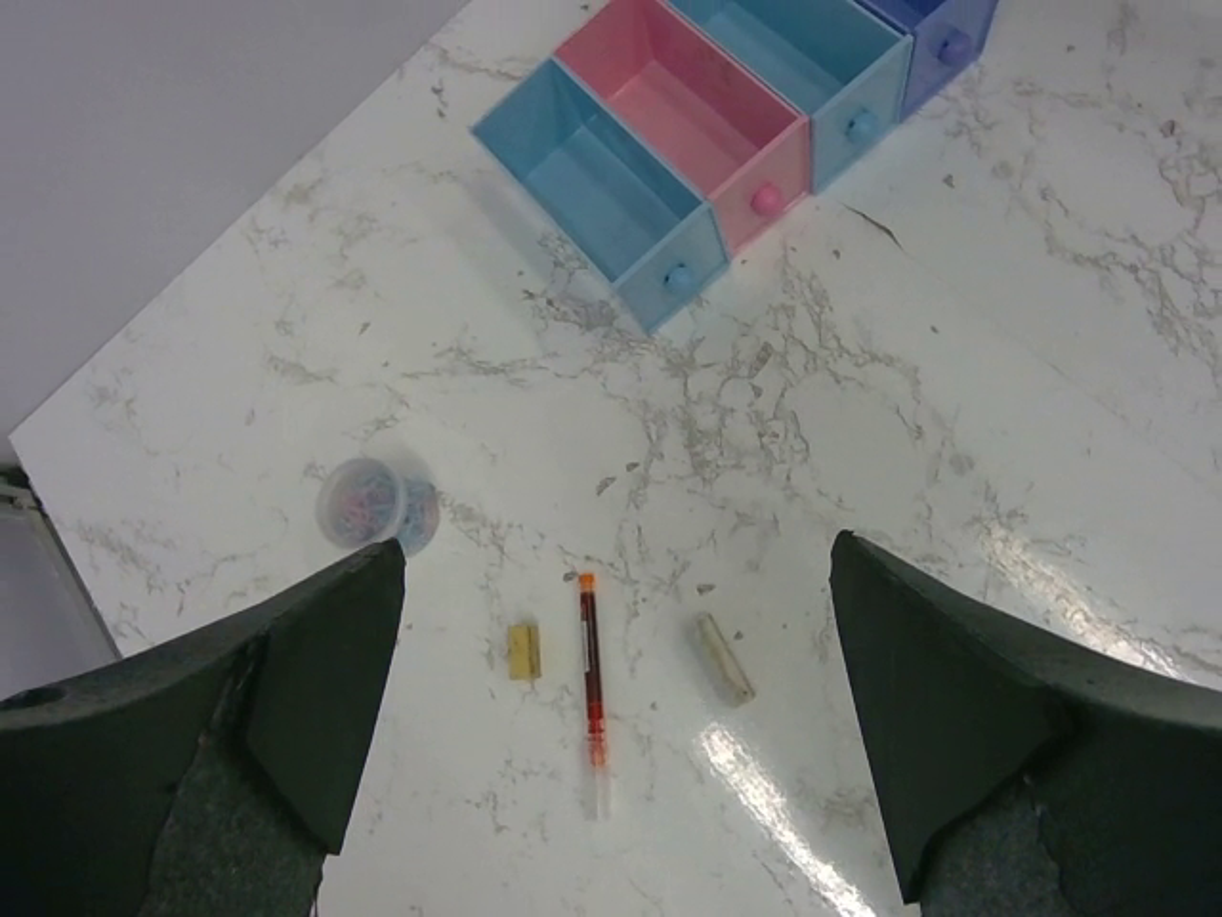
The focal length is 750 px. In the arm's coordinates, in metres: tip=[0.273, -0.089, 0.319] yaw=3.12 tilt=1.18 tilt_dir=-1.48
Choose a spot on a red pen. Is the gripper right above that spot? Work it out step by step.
Red pen: pixel (596, 726)
Going straight down, the gripper lands at: (759, 638)
Error right in the image ~ -0.096 m
Error up in the image ~ -0.049 m
Image right, in the arm's axes = (cos(yaw), sin(yaw)) = (cos(3.12), sin(3.12)) = (-1.000, 0.022)
Image up, in the arm's axes = (-sin(yaw), cos(yaw)) = (-0.022, -1.000)
Move = error right * image right + error up * image up = -0.096 * (-1.000, 0.022) + (-0.049) * (-0.022, -1.000) = (0.097, 0.047) m
New position = tip + move = (0.273, -0.089) + (0.097, 0.047) = (0.370, -0.042) m
Length of the move = sqrt(0.097**2 + 0.047**2) = 0.108 m
Lined up (within 0.02 m)? 0.108 >= 0.02, so no
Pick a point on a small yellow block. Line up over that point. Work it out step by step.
Small yellow block: pixel (524, 635)
Going straight down, the gripper lands at: (759, 638)
Error right in the image ~ -0.137 m
Error up in the image ~ 0.003 m
Image right, in the arm's axes = (cos(yaw), sin(yaw)) = (cos(3.12), sin(3.12)) = (-1.000, 0.022)
Image up, in the arm's axes = (-sin(yaw), cos(yaw)) = (-0.022, -1.000)
Move = error right * image right + error up * image up = -0.137 * (-1.000, 0.022) + 0.003 * (-0.022, -1.000) = (0.137, -0.006) m
New position = tip + move = (0.273, -0.089) + (0.137, -0.006) = (0.410, -0.095) m
Length of the move = sqrt(0.137**2 + (-0.006)**2) = 0.137 m
Lined up before the move (within 0.02 m)? 0.137 >= 0.02, so no
